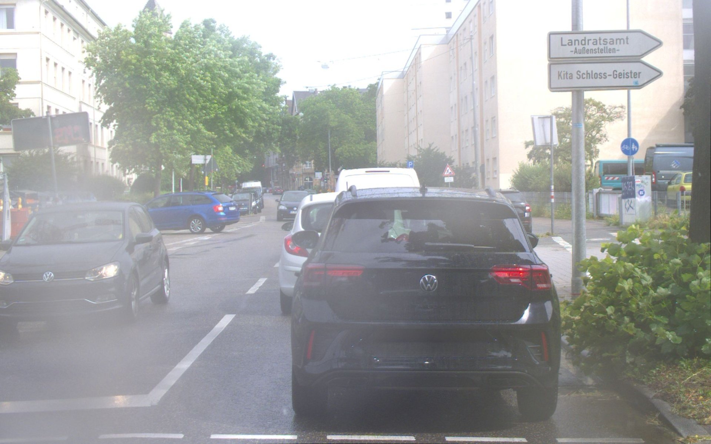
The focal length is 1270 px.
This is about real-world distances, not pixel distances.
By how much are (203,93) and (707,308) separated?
56143 millimetres

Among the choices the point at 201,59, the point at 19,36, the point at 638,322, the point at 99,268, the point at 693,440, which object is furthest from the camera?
the point at 19,36

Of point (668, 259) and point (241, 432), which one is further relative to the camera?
point (668, 259)

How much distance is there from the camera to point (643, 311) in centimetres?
956

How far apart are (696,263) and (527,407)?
2559 millimetres

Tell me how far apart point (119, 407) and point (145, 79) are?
5670 cm

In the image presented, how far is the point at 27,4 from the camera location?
252 ft

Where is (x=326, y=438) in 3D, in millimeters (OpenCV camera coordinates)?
(-169, 1369, 7909)

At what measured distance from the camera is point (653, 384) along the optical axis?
30.3 feet

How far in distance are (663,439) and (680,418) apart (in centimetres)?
112

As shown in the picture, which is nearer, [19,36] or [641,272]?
[641,272]

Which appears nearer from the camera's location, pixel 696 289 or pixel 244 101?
pixel 696 289

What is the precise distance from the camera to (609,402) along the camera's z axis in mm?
9285

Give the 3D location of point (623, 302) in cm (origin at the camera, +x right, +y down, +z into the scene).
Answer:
(208, 65, 978)

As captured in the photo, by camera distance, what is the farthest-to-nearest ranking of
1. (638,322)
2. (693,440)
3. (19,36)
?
(19,36), (638,322), (693,440)

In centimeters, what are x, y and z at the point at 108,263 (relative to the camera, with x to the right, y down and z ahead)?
(-286, 53, 1482)

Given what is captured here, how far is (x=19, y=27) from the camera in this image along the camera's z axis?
253 ft

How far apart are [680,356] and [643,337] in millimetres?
353

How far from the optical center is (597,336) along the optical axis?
9.81m

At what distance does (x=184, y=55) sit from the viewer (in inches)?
2558

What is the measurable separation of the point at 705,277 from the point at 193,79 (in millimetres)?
55834

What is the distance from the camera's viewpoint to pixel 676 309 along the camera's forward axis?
9.70m

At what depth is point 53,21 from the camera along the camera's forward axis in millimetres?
77534
